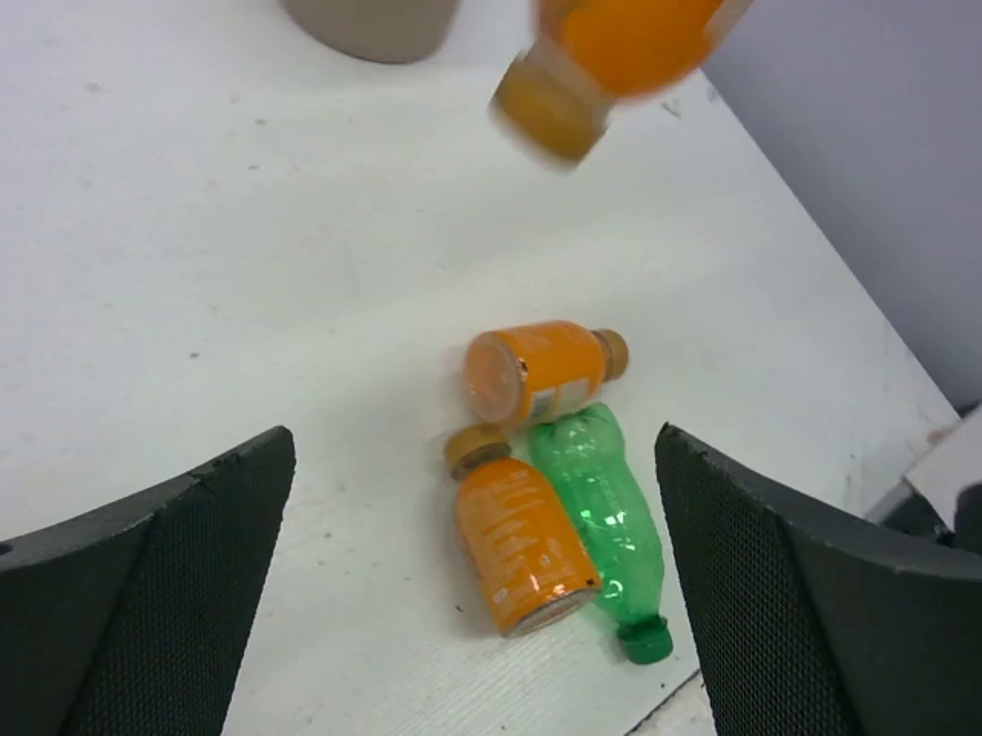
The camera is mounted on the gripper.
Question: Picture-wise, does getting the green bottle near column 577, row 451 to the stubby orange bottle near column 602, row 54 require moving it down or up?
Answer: Up

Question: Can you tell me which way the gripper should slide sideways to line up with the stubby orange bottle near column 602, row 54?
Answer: Right

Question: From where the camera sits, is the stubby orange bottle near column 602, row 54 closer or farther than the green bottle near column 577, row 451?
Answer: Closer

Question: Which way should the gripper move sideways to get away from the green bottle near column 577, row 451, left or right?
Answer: Left

